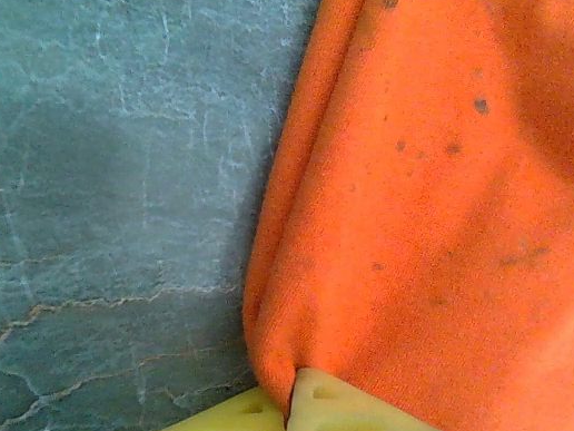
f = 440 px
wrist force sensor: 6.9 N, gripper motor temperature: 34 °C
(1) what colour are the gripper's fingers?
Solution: they're yellow.
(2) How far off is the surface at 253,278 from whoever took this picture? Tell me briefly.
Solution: Depth: 0.089 m.
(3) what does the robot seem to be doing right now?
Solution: it looks like it's gripping or handling a piece of fabric on a flat surface.
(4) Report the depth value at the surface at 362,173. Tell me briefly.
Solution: Roughly 0.094 m.
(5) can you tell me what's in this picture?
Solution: it's a close-up of a stained orange cloth with a folded edge on a blue-grey, stone-like surface with pale cracks or veins, and two yellow gripper fingertips at the bottom.
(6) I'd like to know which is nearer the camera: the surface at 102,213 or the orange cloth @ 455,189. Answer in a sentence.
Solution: The surface at 102,213 is closer to the camera.
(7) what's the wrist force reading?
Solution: the wrist force sensor reads 6.9 N.
